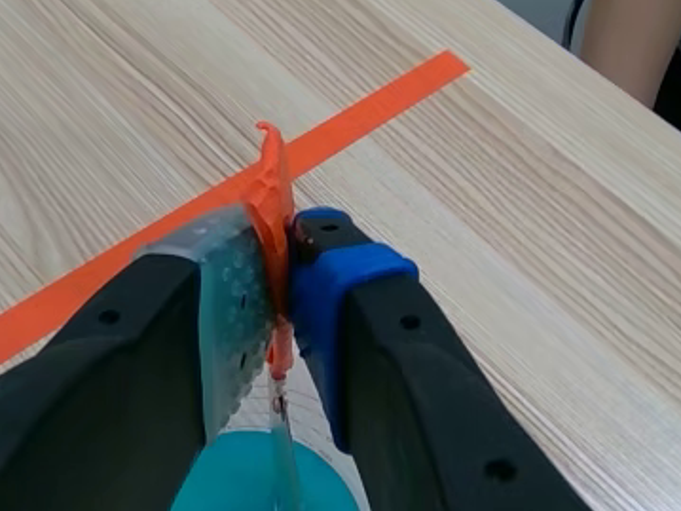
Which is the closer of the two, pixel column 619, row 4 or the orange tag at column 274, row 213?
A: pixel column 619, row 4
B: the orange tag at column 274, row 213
B
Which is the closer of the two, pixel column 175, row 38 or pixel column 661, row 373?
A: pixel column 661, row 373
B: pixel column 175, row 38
A
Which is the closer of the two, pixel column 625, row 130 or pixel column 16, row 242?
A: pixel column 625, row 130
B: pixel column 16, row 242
B
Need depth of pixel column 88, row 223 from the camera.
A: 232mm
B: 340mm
B
